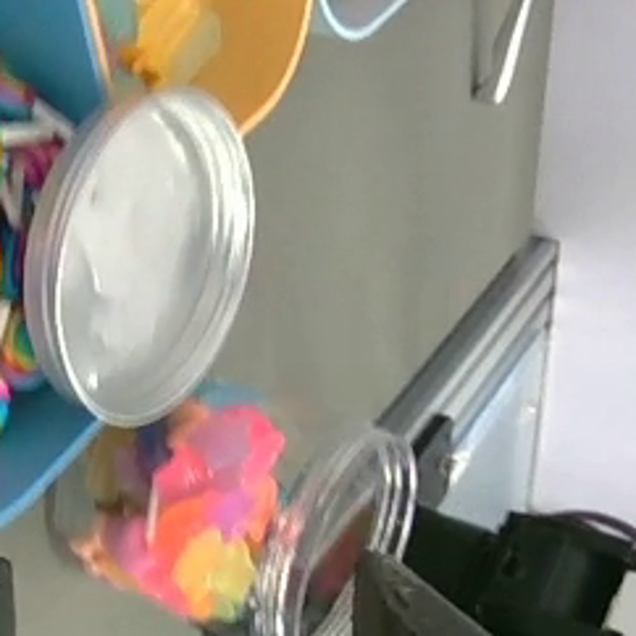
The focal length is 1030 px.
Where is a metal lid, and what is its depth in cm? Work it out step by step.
Location: (140, 243)
Endpoints: (139, 98), (139, 424)
Apparent span = 424 − 98 = 326 px
Real span ≈ 8.6 cm
Depth = focal length × real span / apparent span = 1030 × 8.6 / 326 = 27.2 cm
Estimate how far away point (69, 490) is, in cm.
35.1
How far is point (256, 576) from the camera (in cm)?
33.3
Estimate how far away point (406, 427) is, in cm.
63.7
